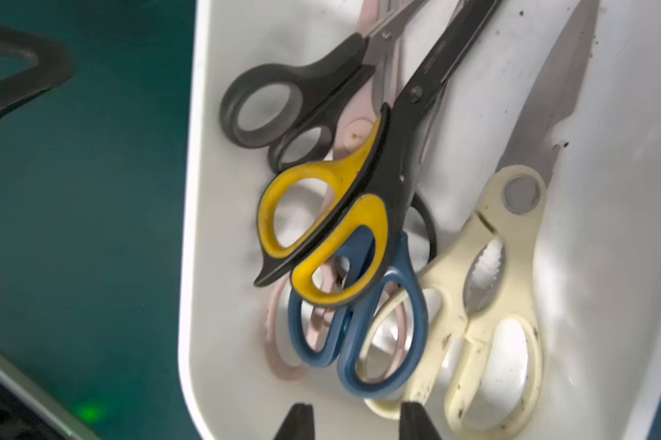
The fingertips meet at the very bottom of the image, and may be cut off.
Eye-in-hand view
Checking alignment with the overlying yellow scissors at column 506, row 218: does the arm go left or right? Right
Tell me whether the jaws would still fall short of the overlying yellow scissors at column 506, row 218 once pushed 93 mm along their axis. No
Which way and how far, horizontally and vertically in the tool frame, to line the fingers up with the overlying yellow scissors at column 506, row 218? Right: 71 mm and up: 28 mm
